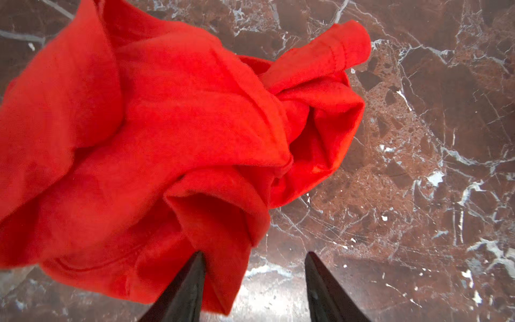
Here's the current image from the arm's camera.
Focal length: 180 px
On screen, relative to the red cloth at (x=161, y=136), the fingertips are lower.
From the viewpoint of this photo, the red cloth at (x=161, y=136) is 0.084 metres away.
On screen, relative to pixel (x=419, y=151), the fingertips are lower.
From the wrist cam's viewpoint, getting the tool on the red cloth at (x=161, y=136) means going up.
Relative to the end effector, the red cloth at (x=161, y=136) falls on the left.
